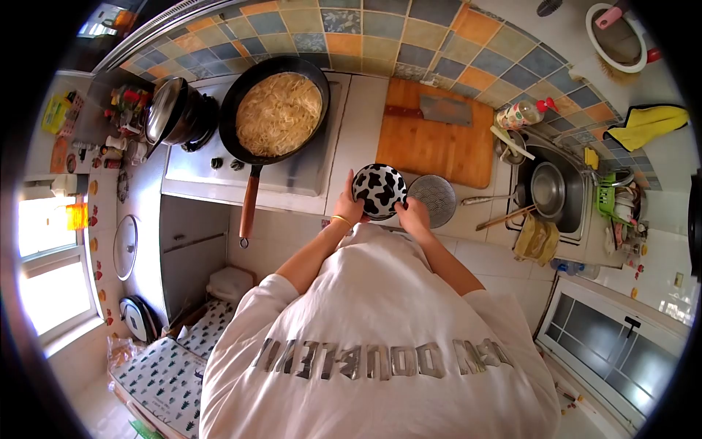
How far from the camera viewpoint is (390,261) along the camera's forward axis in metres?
0.34

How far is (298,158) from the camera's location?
0.79 m

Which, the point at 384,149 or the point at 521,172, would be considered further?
the point at 521,172

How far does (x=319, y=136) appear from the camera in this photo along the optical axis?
27.48 inches

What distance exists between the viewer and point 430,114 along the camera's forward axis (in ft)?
2.05

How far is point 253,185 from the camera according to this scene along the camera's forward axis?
50.2 centimetres

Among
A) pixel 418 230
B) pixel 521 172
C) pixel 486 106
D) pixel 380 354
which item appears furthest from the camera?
pixel 521 172

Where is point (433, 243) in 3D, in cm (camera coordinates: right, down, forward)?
(15.0, 3.7, 46.2)

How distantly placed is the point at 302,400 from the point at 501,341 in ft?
0.80

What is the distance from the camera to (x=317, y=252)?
426 mm

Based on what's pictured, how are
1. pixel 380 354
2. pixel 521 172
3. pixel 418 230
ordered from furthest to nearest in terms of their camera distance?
pixel 521 172 → pixel 418 230 → pixel 380 354

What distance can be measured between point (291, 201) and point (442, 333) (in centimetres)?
58.9

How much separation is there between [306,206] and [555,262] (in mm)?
2332

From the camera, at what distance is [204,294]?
3.401ft

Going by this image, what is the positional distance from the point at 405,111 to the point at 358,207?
1.142ft

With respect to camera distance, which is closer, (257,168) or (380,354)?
(380,354)

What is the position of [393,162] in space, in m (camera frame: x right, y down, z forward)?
(0.094, -0.192, 0.658)

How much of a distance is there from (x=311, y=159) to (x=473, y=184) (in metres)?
0.55

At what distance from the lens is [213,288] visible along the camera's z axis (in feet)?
3.56

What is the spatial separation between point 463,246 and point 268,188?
1.31 metres

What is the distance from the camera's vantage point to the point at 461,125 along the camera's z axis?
25.04 inches

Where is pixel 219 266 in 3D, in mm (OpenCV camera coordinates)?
(-943, 268, 1258)
